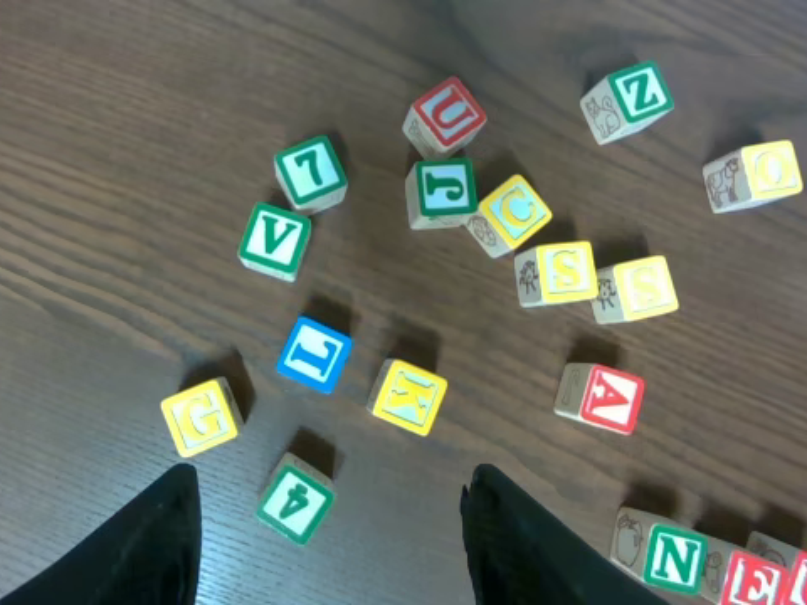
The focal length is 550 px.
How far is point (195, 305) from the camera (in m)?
0.301
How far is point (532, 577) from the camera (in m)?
0.065
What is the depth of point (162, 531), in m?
0.075
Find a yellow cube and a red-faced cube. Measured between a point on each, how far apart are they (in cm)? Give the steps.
Yellow cube: at (202, 417), depth: about 26.6 cm
Red-faced cube: at (755, 580), depth: about 27.2 cm
Gap in the image plane: about 28.8 cm
Depth gap = 27.2 - 26.6 = 0.6 cm
Straight-line distance = sqrt(gap in the image plane^2 + depth gap^2) = sqrt(28.8^2 + 0.6^2) = 28.8 cm
